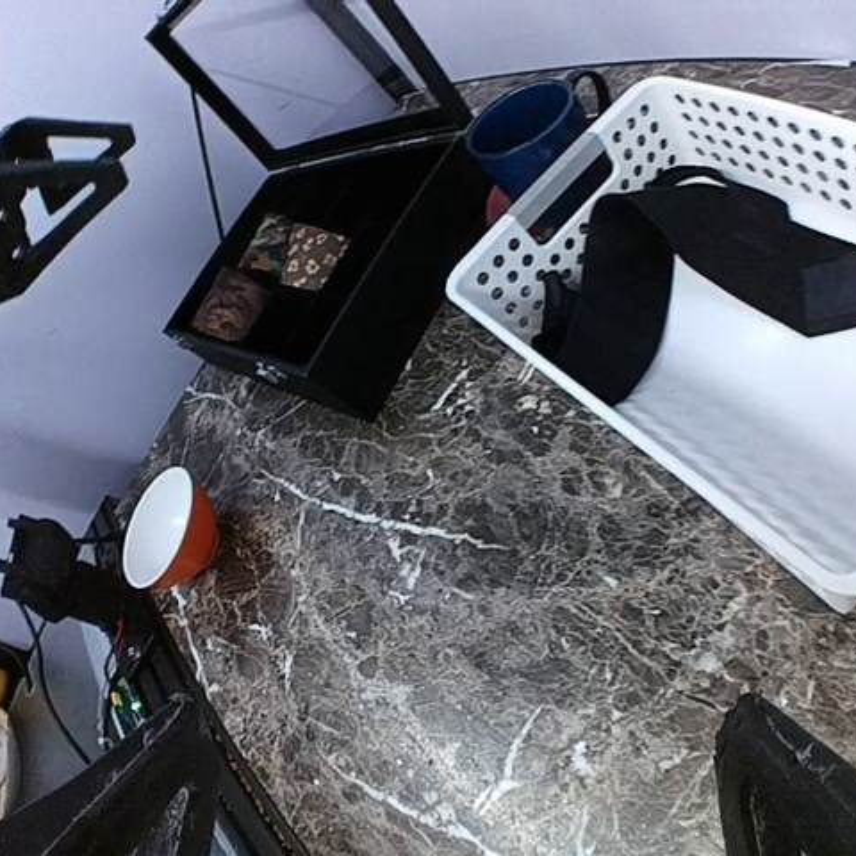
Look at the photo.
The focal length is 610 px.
gripper to the basket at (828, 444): go left or go right?
right
Find the distance between the basket and the camera. Measure in centimetres. Number only.
27.0
